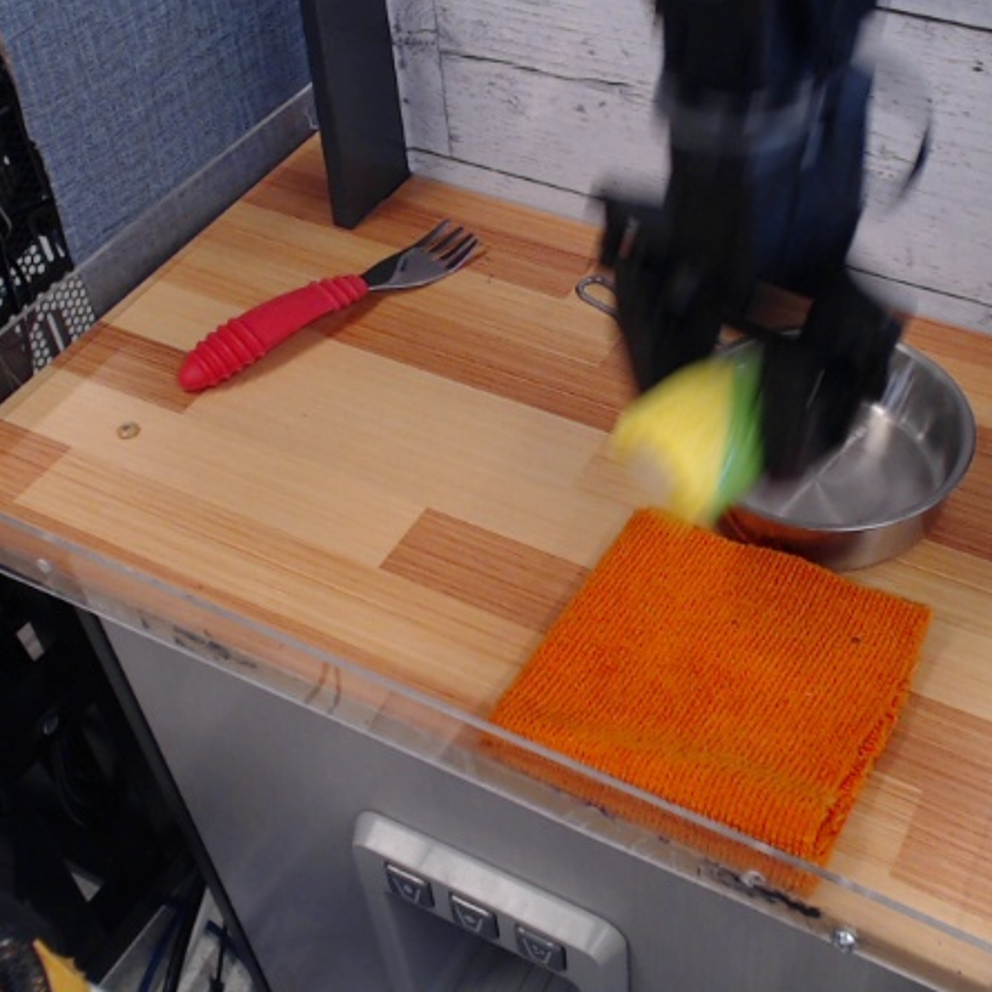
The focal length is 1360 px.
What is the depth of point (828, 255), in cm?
34.9
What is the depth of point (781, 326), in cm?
35.8
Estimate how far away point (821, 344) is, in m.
0.342
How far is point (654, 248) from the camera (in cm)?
37.7
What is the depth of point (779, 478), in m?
0.370
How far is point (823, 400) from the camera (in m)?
0.351
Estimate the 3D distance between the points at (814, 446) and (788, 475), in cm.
1.6
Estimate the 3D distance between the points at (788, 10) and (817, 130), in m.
0.037
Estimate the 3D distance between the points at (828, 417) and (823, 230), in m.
0.053
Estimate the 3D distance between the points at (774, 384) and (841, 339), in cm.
2.0
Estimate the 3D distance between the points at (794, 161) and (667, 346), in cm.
7.8
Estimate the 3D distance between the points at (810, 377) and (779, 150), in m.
0.057
